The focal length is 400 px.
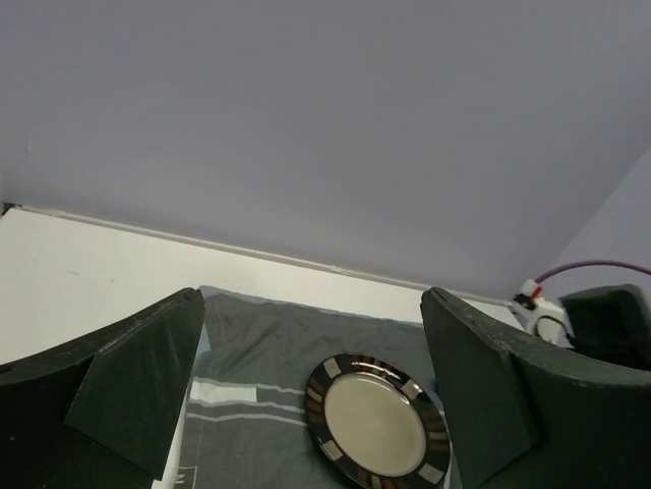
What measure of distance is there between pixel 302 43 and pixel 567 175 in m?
0.627

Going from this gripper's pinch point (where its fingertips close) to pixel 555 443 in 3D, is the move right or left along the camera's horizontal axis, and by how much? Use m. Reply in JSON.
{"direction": "right", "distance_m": 0.043}

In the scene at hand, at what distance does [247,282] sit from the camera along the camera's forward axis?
0.723m

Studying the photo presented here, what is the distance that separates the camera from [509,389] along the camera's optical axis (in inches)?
3.19

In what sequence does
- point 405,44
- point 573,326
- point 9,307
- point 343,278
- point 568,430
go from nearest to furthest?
point 568,430 < point 573,326 < point 9,307 < point 405,44 < point 343,278

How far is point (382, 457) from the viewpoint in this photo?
0.521 metres

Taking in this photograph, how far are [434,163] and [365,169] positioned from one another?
139 millimetres

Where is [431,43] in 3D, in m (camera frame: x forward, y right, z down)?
(0.642, 0.168, -0.336)

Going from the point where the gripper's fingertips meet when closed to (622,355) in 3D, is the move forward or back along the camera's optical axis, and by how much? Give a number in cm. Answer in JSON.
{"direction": "forward", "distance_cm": 23.6}

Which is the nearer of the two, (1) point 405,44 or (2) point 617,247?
(1) point 405,44

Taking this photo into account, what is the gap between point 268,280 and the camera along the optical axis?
75.2 centimetres

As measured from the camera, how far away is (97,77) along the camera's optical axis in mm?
587

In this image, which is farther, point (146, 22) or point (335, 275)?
point (335, 275)

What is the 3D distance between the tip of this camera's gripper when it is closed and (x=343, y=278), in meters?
0.710

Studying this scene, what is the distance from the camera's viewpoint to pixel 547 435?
6.7 centimetres

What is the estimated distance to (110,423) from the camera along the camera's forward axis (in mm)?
87

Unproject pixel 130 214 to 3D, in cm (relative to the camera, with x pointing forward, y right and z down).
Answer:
(72.5, -36.2, -6.5)

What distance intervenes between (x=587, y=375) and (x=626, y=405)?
17 millimetres

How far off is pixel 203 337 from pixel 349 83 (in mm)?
464

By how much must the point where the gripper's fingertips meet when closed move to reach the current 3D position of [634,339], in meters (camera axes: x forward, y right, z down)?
(0.229, 0.300, 0.070)

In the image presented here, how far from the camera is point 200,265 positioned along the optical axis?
0.715 meters

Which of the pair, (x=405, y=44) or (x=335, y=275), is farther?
(x=335, y=275)

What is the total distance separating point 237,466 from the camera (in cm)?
44.3

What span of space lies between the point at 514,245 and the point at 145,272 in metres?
0.804

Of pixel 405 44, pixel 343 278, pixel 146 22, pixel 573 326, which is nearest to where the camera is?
pixel 573 326

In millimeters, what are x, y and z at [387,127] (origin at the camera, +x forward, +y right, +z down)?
(715, 105, -220)

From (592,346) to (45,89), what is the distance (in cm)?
78.7
